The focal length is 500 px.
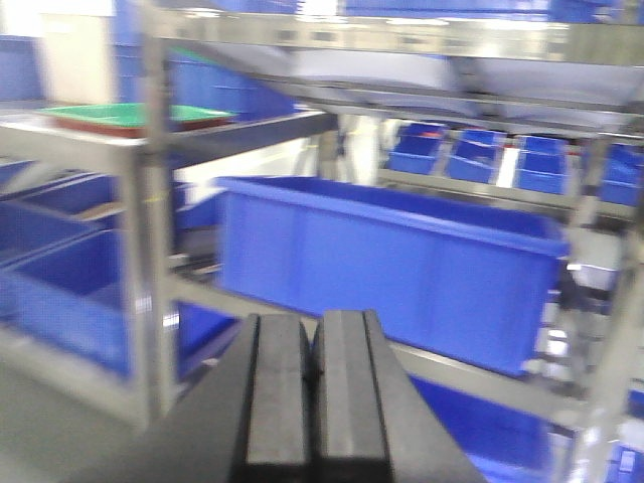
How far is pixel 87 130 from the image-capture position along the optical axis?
34.54 inches

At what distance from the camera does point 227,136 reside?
91.1 centimetres

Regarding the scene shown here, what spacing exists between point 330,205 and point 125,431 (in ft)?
3.384

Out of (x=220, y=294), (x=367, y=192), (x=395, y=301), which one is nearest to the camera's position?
(x=395, y=301)

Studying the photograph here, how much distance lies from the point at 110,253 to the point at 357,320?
133.4 cm

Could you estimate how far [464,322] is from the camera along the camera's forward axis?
597mm

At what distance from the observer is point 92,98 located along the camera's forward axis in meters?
1.304

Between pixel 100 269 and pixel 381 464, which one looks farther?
pixel 100 269

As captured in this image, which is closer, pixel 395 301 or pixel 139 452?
pixel 139 452

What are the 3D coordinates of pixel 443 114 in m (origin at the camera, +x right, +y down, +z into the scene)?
(0.263, -0.212, 1.012)

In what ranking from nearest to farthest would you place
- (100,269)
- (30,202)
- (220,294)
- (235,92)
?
(220,294) → (235,92) → (100,269) → (30,202)

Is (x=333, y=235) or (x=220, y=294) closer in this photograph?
(x=333, y=235)

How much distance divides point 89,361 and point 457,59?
91.0 centimetres

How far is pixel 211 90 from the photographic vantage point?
115.5 centimetres

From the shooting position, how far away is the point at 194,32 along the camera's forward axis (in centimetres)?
68.0

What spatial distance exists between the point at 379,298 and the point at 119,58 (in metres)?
0.987

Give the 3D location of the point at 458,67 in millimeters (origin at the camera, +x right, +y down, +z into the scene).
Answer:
(168, -175, 580)

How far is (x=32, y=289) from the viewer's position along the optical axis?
1.034 meters

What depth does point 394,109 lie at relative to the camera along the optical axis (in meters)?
1.061

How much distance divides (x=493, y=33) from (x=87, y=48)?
1.086 m

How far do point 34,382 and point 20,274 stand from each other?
1.894 feet

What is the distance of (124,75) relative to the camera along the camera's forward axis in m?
1.267

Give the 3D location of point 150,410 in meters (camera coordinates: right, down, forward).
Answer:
(-0.297, 0.349, 0.905)
